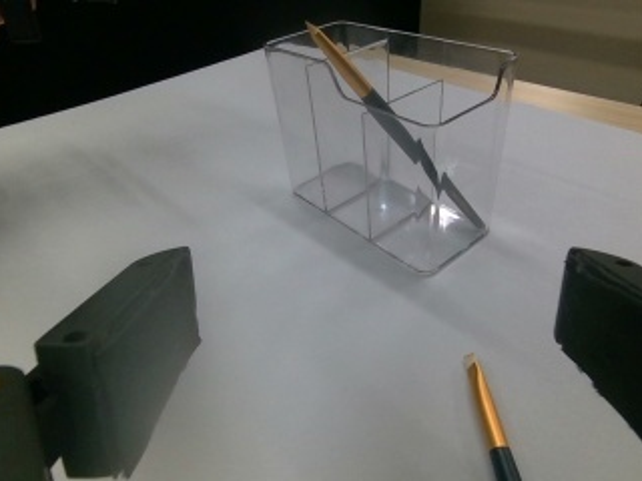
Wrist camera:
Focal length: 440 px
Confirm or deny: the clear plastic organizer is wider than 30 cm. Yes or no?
No
